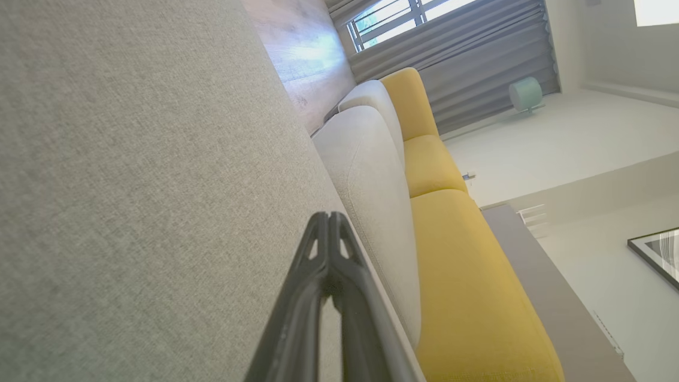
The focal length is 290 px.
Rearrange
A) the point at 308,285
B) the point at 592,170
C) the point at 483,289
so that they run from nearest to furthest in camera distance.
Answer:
the point at 308,285 → the point at 483,289 → the point at 592,170

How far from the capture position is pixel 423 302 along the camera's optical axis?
1.00m

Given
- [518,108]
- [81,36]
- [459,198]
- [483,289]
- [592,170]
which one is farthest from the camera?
[518,108]

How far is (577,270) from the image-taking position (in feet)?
5.07

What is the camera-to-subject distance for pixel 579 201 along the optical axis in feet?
5.93

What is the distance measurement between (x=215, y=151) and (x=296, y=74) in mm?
1513

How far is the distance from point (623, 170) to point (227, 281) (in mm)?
2306

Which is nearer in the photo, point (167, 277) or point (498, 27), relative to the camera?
point (167, 277)

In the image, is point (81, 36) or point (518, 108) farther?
point (518, 108)

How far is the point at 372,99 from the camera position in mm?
1746

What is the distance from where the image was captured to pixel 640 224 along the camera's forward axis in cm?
162.3

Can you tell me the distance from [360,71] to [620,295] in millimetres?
3045

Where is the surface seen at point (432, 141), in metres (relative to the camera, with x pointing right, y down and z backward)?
(0.777, -0.417, -2.514)

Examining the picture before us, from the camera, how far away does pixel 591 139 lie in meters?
2.12

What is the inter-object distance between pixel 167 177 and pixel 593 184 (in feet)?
7.45

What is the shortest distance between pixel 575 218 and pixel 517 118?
1.60 meters

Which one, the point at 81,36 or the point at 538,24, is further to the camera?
the point at 538,24

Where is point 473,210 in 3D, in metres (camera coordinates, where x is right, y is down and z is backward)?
(0.658, 0.096, -1.467)

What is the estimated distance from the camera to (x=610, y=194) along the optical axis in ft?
5.78

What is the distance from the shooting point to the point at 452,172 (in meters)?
1.87

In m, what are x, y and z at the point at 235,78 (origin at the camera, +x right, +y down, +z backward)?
(-0.091, -0.098, -0.251)

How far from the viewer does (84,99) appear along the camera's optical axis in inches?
4.92

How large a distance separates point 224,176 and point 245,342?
0.344 feet
